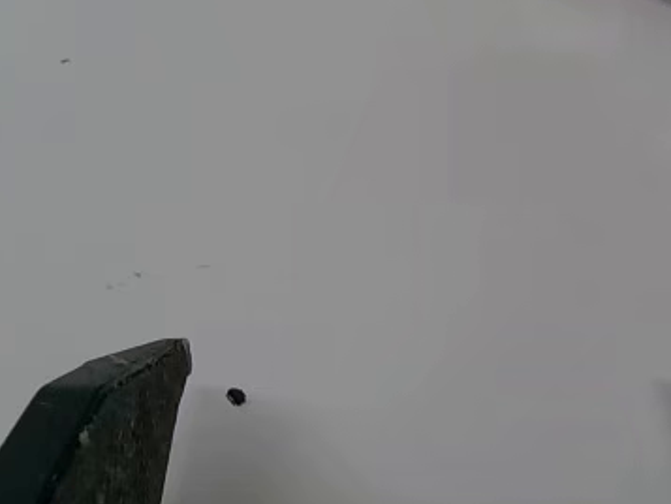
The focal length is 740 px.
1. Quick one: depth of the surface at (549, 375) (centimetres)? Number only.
11.7
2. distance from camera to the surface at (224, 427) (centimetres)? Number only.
11.3
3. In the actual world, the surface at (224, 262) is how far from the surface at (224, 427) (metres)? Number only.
0.035
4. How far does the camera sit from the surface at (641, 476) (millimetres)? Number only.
101
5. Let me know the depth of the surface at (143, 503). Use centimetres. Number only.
8.2
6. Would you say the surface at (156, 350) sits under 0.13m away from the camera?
yep
